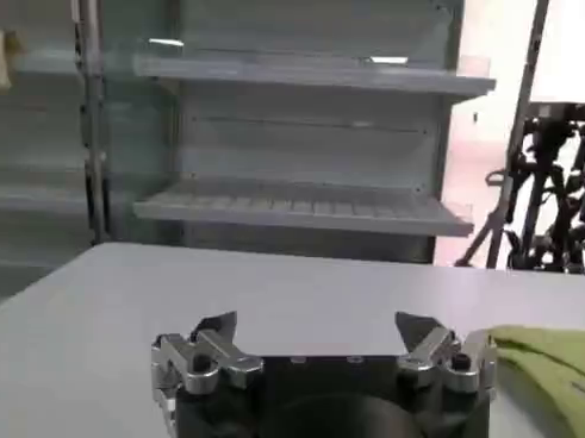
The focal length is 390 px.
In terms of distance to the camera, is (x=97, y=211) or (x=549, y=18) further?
(x=549, y=18)

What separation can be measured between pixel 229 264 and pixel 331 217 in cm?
55.1

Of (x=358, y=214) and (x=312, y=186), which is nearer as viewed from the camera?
(x=358, y=214)

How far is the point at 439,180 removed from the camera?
1.35m

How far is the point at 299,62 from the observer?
1.31 m

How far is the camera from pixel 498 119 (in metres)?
1.39

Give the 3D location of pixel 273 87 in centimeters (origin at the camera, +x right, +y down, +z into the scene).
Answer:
(-6.3, -43.7, 131.2)

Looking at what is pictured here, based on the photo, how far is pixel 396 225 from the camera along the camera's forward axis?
1.04 metres

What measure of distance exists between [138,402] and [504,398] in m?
0.27

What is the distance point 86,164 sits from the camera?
3.053ft

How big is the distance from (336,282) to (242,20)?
3.654ft

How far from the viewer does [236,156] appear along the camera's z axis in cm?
137.0

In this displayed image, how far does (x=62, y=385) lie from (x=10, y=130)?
56.42 inches

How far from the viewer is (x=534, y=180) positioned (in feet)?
3.79

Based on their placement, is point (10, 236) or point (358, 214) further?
point (10, 236)

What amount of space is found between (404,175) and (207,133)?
694 mm

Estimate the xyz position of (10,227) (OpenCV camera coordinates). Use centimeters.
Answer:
(-104.4, 3.3, 144.8)

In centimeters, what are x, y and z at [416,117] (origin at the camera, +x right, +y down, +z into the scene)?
(41.5, -34.1, 131.7)

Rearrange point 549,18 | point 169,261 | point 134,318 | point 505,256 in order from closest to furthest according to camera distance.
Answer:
point 134,318, point 169,261, point 505,256, point 549,18

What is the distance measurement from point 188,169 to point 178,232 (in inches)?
8.94

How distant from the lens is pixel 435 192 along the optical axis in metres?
1.36

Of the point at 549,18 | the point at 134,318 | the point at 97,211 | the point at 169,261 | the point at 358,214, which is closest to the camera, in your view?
the point at 134,318

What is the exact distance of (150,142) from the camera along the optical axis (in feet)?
3.85
